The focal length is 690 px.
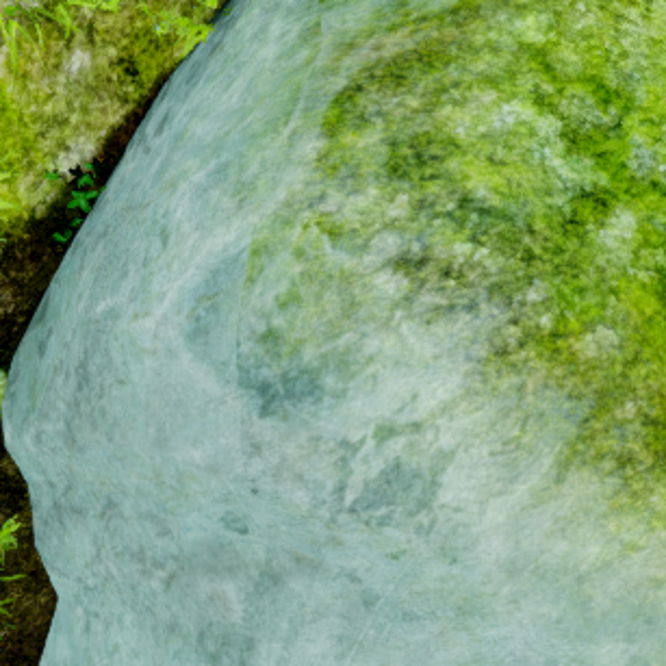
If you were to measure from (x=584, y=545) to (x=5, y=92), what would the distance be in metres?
2.63

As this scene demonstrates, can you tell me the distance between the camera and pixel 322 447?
195cm

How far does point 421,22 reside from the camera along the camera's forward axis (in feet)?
6.69

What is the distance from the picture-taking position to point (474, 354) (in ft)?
6.05

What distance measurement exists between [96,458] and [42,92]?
1522 mm

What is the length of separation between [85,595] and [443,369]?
6.74ft

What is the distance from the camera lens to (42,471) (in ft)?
9.97

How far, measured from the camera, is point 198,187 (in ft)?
6.76

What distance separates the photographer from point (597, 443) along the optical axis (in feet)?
6.19

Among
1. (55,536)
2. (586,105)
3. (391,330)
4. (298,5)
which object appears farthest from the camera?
(55,536)

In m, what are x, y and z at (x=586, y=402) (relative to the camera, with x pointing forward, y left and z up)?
(1.88, -0.65, -0.16)

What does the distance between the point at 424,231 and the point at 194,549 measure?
134 centimetres

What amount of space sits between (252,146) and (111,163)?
120 cm

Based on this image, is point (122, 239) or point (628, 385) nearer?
point (628, 385)

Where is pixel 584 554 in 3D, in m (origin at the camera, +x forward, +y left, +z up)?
(1.91, -0.63, -0.54)

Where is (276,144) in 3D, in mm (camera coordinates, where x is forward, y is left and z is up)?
(1969, 169, 561)

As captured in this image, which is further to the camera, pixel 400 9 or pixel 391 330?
pixel 400 9

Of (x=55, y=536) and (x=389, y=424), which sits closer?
(x=389, y=424)

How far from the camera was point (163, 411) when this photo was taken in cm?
217

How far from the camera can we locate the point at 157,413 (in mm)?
2191

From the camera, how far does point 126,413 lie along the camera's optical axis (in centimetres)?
230

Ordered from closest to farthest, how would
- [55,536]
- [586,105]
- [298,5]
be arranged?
[586,105] < [298,5] < [55,536]

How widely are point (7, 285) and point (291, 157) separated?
175cm
